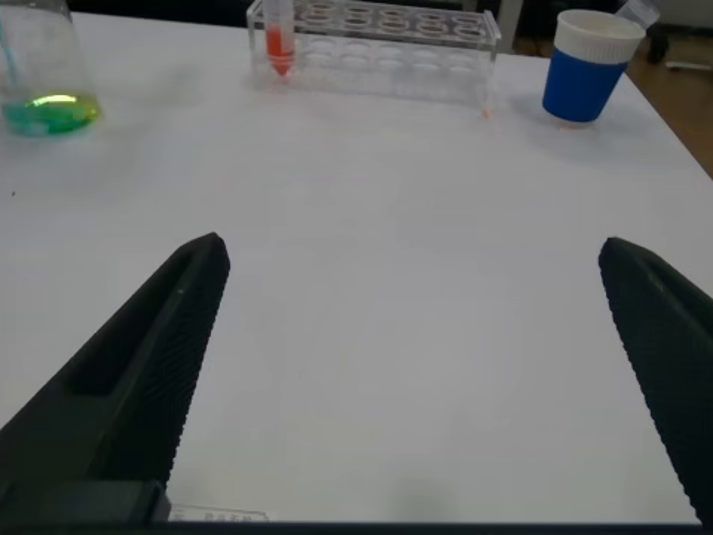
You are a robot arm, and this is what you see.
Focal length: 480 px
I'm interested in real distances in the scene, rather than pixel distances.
A straight line from the spot at pixel <611, 78> to the spot at pixel <627, 456> would be 35.6 cm long.
Straight-line distance, the spot at pixel <640, 73> to the spot at pixel <673, 140>: 252.3 cm.
The scene depth at the spot at pixel <611, 78> is 43.7 cm.
